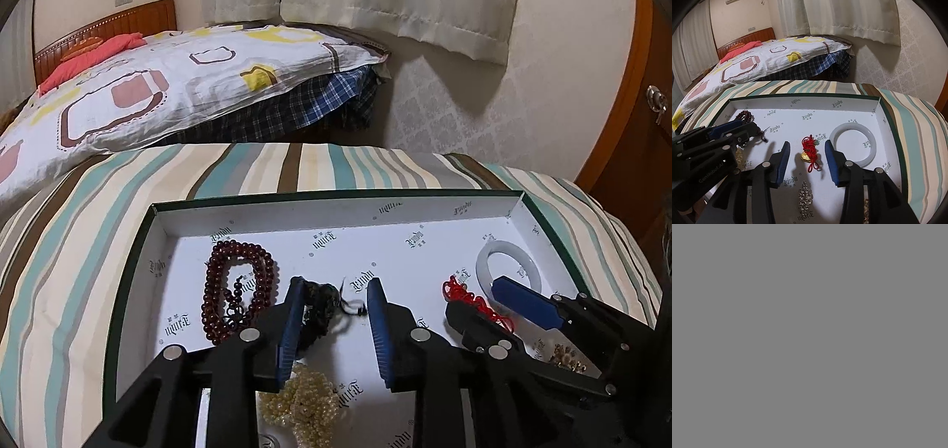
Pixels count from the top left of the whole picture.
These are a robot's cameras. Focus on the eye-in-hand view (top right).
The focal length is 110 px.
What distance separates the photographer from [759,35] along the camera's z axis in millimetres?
1640

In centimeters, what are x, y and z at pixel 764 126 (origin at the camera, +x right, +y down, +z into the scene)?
(-7.5, 1.4, 17.8)

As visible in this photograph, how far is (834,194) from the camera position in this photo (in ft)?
0.31

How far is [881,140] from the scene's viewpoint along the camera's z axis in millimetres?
129

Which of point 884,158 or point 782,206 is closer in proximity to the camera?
point 782,206

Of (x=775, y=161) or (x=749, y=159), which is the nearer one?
(x=775, y=161)

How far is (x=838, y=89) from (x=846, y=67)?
2.128ft

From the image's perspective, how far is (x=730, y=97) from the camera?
28.7 centimetres

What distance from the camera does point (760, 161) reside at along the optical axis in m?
0.13

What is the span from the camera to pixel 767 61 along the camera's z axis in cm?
50.9

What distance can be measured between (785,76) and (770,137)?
50.4 centimetres

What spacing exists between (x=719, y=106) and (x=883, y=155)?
438 mm

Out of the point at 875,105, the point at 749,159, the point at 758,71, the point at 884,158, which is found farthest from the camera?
the point at 758,71

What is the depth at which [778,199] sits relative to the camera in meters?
0.10

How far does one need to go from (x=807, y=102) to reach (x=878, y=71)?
2.217 feet

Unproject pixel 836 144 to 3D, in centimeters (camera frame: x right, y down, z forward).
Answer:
(4.1, 3.6, 13.9)

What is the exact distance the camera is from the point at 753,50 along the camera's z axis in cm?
92.8
